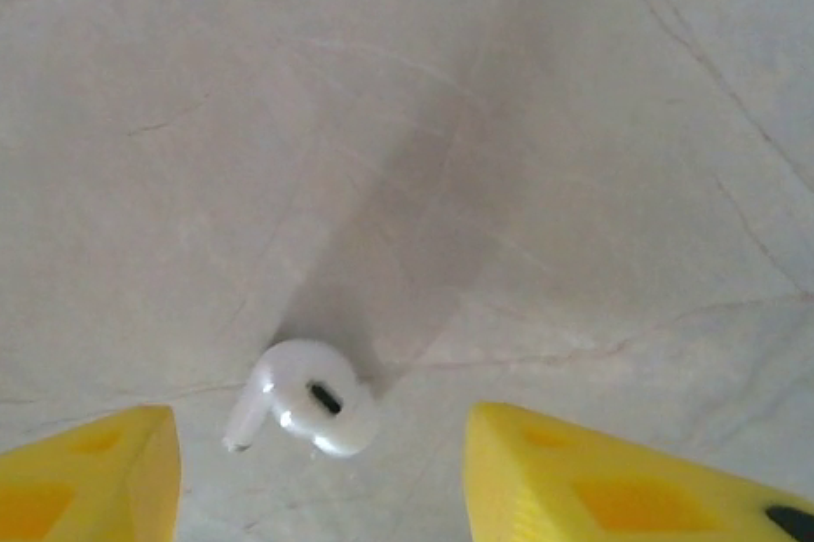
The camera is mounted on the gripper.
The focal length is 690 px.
1. distance gripper fingertips→the white earbud, in mm? A rough figure will do. Leave out the unit.
27
